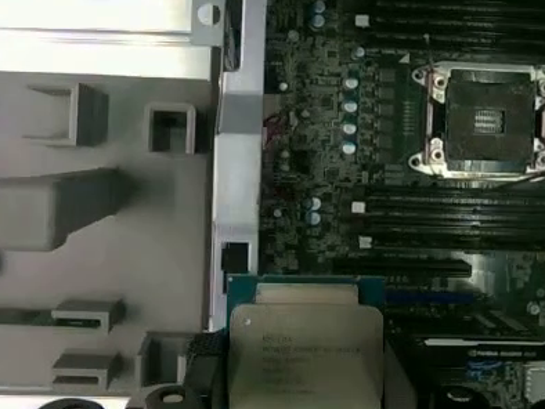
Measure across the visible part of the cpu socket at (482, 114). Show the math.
True span ~ 7.3 cm
Edge pixels: (480, 177), (485, 64)
Span in pixels = sqrt((485 - 480)**2 + (177 - 64)**2) = 113 px
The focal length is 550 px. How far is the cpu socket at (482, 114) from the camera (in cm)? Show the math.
Distance from the camera = focal length * true span / span in pixels = 550 * 7.3 / 113 = 35.5 cm
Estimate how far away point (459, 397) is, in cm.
11.0
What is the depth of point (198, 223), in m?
0.360
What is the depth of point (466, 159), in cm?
35.3
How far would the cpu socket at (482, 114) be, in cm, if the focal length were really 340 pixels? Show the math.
Distance from the camera = focal length * true span / span in pixels = 340 * 7.3 / 113 = 22.0 cm
